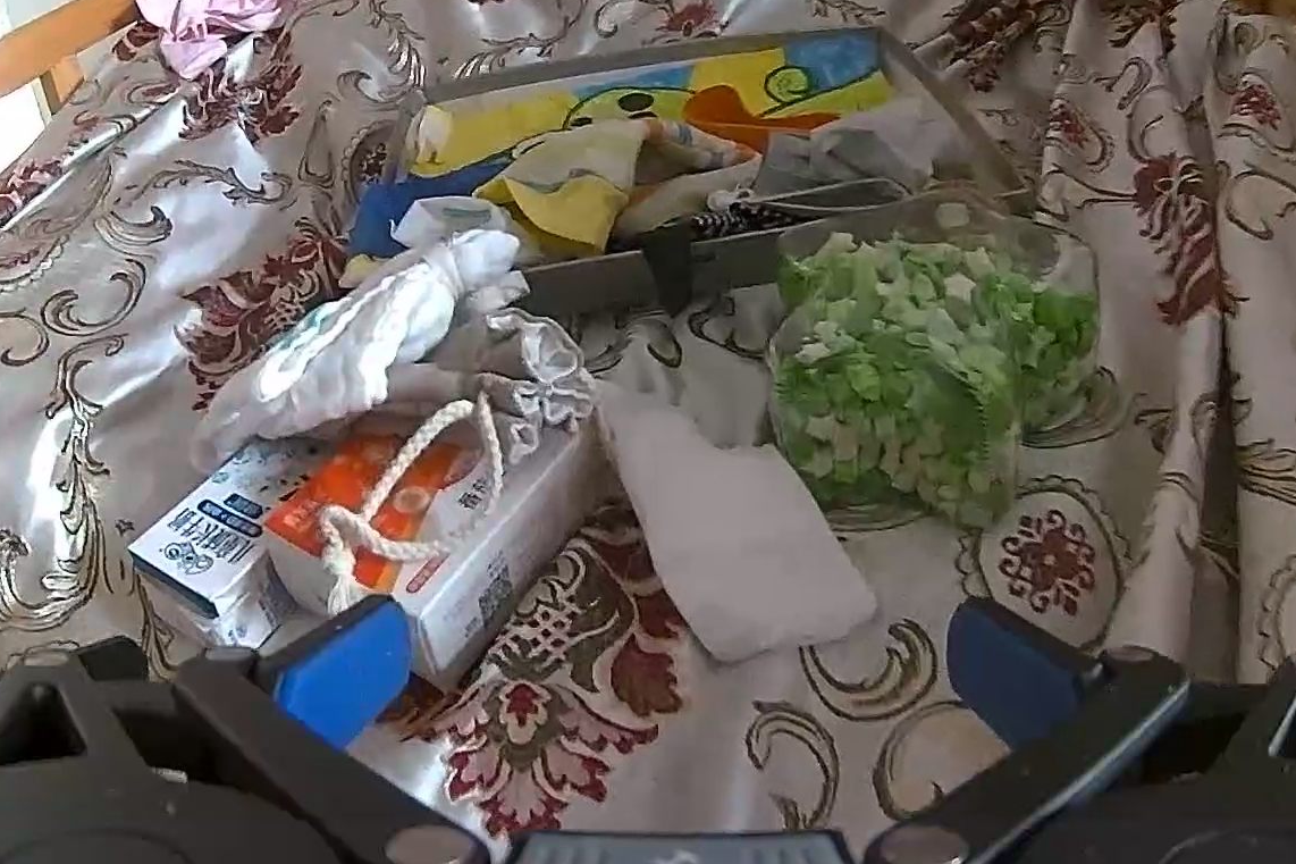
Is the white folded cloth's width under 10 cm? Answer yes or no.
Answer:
Yes.
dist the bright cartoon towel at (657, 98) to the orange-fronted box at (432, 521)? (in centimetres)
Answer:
39.9
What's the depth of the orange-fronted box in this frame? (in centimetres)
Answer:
26.9
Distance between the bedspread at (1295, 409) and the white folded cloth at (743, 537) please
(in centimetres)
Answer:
21.4
